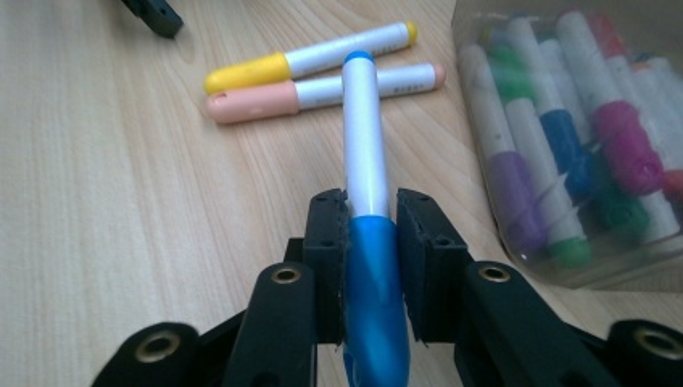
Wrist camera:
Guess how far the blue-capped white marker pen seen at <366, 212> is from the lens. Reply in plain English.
The blue-capped white marker pen seen at <366, 212> has a depth from the camera of 10.6 centimeters.

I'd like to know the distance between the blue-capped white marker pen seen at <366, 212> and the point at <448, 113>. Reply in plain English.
The blue-capped white marker pen seen at <366, 212> and the point at <448, 113> are 12.3 centimeters apart.

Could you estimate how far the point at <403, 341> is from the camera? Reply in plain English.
From where the picture was taken, the point at <403, 341> is about 8.4 centimeters away.

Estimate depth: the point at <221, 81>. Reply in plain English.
The point at <221, 81> sits 18.4 centimeters from the camera.

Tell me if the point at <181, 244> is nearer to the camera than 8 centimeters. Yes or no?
No

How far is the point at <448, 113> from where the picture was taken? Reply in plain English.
From where the picture was taken, the point at <448, 113> is about 20.3 centimeters away.

